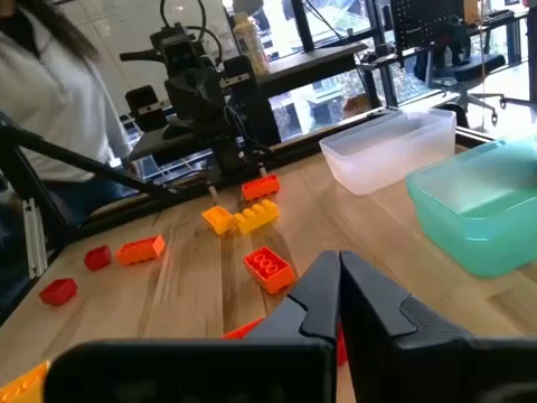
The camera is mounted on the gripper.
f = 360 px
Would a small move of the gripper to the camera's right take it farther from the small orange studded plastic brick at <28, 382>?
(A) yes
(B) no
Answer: (A) yes
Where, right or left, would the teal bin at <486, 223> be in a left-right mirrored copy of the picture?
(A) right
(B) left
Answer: (B) left
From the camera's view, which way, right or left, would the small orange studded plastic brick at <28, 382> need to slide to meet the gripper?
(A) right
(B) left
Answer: (A) right
